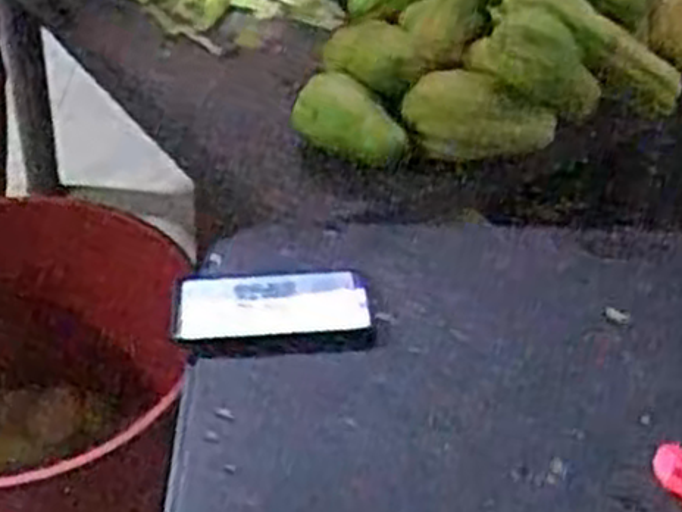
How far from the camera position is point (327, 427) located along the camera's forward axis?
877 mm

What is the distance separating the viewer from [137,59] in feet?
4.47

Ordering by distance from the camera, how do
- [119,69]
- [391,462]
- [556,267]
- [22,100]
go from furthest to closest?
[22,100], [119,69], [556,267], [391,462]

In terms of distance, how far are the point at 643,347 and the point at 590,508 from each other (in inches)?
7.22

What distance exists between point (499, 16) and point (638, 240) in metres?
0.33

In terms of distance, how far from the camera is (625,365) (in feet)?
3.09

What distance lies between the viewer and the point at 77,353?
57.15 inches

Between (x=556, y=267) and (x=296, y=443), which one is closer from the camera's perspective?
(x=296, y=443)

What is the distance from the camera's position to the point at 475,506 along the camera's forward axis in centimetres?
82.8

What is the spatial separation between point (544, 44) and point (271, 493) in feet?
1.91

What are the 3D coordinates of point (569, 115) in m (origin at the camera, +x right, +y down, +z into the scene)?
(0.234, -0.144, 1.174)

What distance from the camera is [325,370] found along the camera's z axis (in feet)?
2.96

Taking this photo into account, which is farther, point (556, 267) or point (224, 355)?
point (556, 267)

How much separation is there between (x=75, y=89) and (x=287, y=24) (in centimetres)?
103.8

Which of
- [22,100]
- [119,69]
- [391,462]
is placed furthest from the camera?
[22,100]

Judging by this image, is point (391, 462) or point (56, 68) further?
point (56, 68)

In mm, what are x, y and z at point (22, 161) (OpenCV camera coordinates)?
(-642, -192, 2265)

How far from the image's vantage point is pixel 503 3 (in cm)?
121.7

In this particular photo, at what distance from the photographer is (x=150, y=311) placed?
4.632 ft

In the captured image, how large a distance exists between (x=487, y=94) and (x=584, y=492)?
459mm

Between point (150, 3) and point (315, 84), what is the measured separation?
16.53 inches

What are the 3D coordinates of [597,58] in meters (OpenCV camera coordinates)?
(0.262, -0.202, 1.170)

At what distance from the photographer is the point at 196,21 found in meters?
1.39
